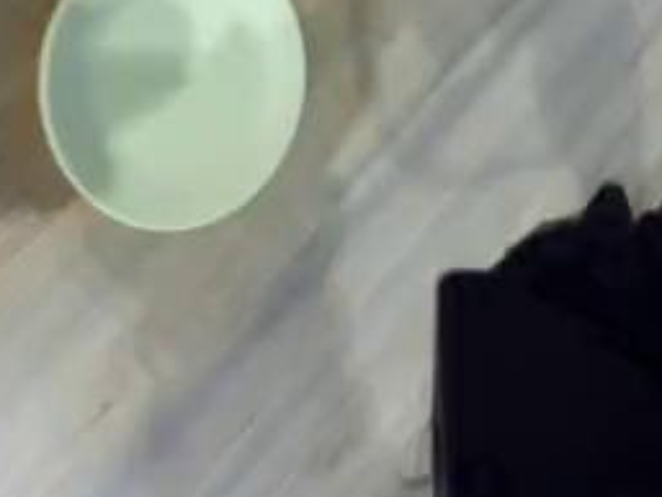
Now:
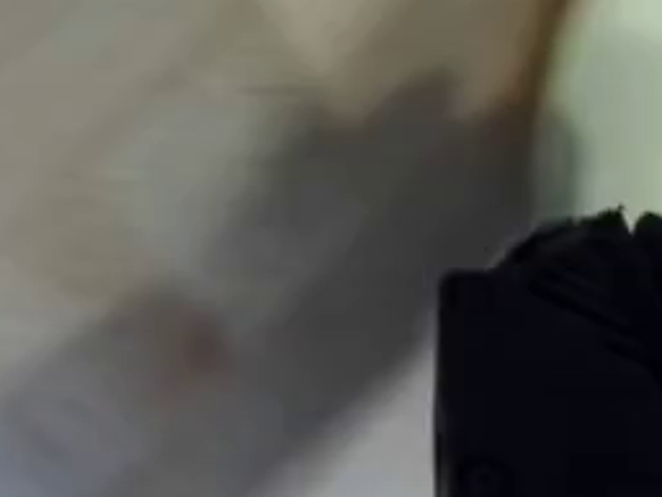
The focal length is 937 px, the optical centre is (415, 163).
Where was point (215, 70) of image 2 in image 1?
out of view
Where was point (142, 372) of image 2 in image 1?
out of view
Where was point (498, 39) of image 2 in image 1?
out of view
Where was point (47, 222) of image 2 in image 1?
out of view
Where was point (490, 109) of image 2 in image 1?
[5, 114]
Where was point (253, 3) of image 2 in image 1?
out of view
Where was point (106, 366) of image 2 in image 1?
out of view
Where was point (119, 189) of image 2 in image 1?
out of view
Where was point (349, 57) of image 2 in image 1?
out of view
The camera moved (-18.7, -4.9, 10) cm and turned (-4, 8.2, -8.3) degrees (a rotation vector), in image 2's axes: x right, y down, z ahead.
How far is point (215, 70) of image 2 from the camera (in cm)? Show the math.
Match in image 1: out of view, so can't triangulate
Depth ≈ 12.4 cm
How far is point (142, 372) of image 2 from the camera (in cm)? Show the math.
Match in image 1: out of view, so can't triangulate
Depth ≈ 13.0 cm
